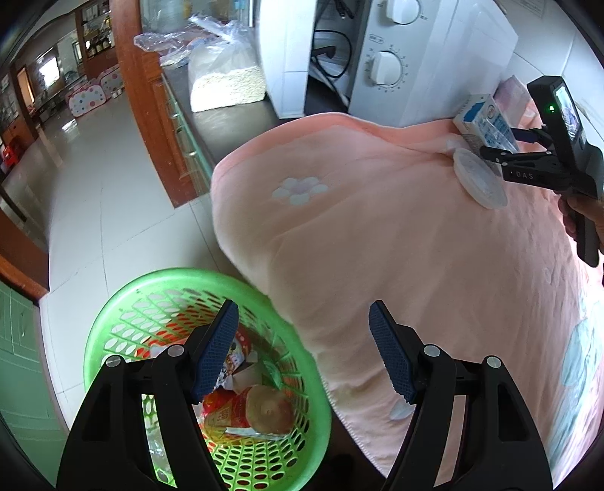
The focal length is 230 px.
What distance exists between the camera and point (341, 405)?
4.89 inches

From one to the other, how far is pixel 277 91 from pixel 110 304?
270mm

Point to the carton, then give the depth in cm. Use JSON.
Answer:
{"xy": [485, 125], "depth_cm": 17.4}

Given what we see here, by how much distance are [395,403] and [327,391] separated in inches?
1.84

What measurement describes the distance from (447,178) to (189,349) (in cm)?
26.0

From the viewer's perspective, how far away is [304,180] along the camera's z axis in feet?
0.589

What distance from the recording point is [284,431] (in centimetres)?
18.0

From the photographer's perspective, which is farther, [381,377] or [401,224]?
[401,224]

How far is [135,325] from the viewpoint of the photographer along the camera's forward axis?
0.196 m

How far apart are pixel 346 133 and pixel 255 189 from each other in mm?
104

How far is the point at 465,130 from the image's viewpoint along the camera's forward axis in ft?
0.651

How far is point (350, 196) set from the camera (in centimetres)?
17.5

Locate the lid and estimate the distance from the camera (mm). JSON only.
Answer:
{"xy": [479, 178], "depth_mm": 197}

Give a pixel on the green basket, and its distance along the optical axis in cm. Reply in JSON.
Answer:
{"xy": [125, 302], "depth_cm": 17.5}

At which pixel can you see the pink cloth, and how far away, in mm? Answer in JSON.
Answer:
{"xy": [378, 234], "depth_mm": 161}

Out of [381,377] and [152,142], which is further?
[152,142]

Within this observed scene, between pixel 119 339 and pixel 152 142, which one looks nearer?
pixel 119 339

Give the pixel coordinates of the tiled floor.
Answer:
[94,170]

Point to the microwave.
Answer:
(415,57)

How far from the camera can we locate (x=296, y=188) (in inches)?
6.91

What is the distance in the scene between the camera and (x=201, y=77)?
20.3cm

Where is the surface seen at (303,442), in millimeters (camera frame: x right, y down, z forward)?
(-2, 179, 154)

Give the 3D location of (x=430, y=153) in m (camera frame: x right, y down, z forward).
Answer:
(0.140, -0.102, 0.215)
